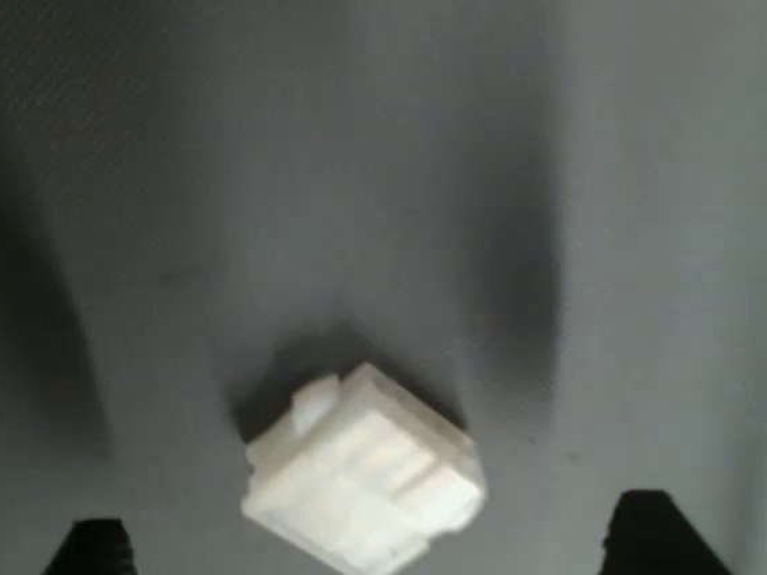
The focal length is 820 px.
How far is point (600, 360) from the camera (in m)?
0.117
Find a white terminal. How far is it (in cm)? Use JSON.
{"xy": [359, 479], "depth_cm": 11.1}
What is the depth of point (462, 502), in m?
0.114
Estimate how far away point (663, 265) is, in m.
0.110
